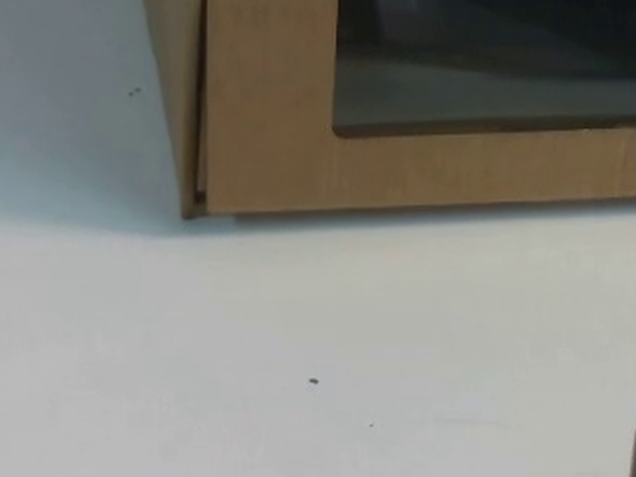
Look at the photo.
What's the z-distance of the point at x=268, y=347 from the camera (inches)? ~15.4 in
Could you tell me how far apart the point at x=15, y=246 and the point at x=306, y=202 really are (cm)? ~10.6 cm
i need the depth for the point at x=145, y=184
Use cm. ~47.1 cm
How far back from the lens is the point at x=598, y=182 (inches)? ~18.5 in
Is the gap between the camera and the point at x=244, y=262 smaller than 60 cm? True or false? true
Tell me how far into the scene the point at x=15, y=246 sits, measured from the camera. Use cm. ~42.7 cm
